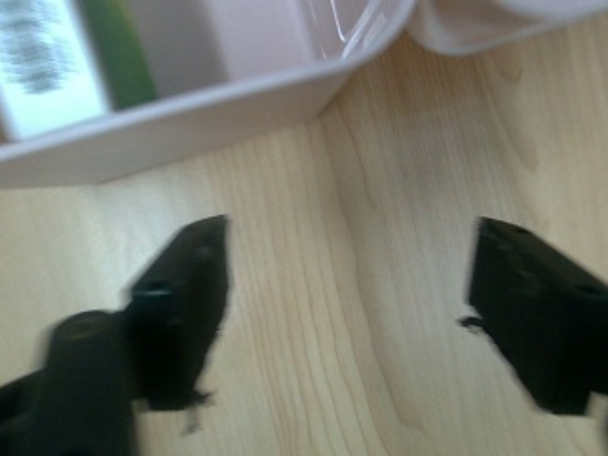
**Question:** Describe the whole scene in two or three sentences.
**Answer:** Two dark gripper jaws are open above a light wood-grain surface. A pale container at the top left has a white-and-green item in it, and part of another pale container shows at the top right. The picture is somewhat blurry.

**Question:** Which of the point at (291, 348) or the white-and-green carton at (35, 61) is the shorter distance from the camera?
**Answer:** the white-and-green carton at (35, 61)

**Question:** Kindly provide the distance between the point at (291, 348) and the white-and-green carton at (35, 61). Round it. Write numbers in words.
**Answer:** seventeen centimetres

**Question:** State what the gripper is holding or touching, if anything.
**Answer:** The gripper isn't holding anything; its dark jaws are open with only the wood-grain surface visible between them.

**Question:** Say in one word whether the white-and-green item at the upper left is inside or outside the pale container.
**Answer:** Inside

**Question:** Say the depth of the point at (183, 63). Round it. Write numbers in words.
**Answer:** twenty centimetres

